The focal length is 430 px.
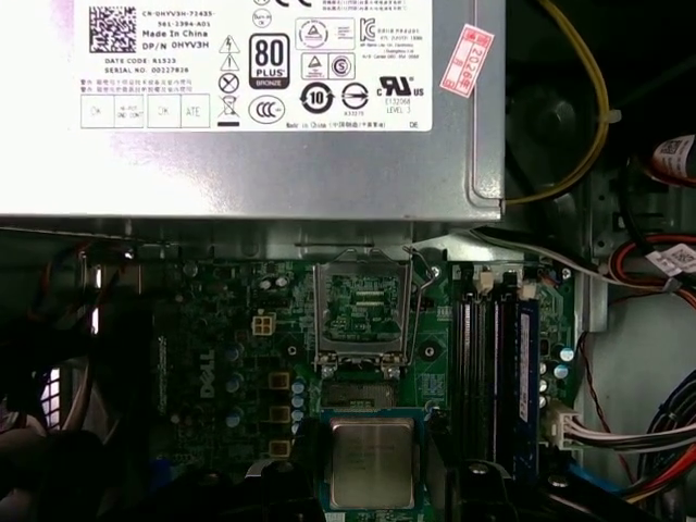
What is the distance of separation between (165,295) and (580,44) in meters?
0.222

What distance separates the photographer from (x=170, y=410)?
0.235m

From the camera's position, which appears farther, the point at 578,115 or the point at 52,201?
the point at 578,115

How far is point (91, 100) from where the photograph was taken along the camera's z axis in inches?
3.64

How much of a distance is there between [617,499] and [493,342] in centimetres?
13.6

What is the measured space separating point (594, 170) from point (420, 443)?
0.611ft

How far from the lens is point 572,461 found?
218 mm

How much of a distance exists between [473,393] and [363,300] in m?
0.077

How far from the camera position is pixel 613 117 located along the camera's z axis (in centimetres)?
16.9

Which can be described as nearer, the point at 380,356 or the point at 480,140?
the point at 480,140

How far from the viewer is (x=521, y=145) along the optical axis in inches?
9.66

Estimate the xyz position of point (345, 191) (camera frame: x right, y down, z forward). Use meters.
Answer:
(0.000, -0.016, 0.094)

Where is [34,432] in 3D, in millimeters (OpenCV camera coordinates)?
(-95, 50, 130)

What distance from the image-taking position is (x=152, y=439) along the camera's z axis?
23.2 cm

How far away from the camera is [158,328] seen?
235 millimetres

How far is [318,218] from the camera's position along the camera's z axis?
9.4 centimetres

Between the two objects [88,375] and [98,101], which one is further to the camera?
[88,375]

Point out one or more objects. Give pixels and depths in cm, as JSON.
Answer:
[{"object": "cpu", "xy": [372, 462], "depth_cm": 14.8}, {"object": "socket", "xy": [359, 310], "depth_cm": 23.5}]
